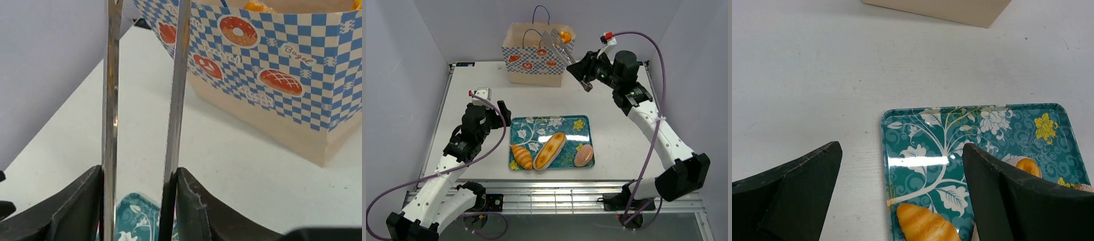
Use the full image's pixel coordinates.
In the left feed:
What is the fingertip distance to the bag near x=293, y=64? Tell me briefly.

About 25.5 cm straight-line.

